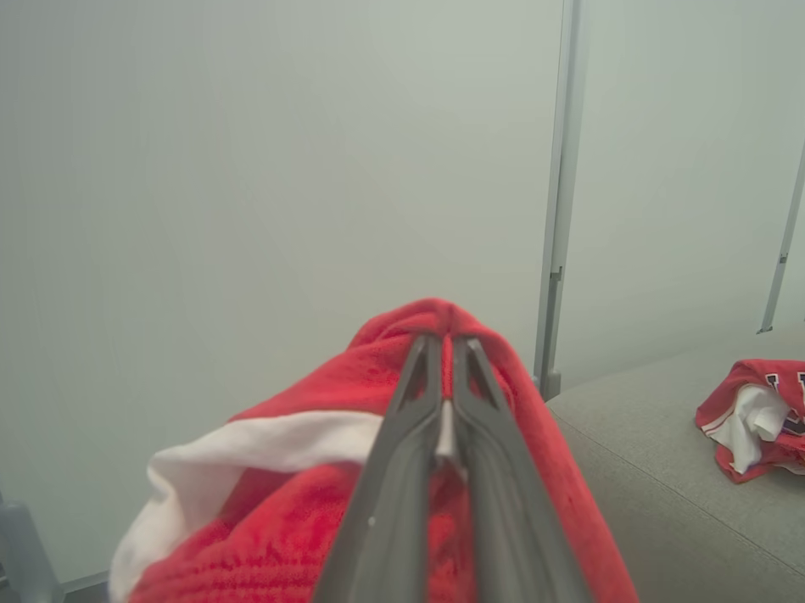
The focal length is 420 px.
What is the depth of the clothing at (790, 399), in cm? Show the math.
True size ≈ 12.0 cm
Opposite edges: (785, 467), (794, 361)
Size in pixels = sqrt((794 - 785)^2 + (467 - 361)^2) = 106 px
Depth = focal length * true size / size in pixels = 420 * 12.0 / 106 = 47.5 cm
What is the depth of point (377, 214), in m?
0.713
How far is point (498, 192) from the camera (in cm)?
82.7
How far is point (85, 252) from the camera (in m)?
0.522
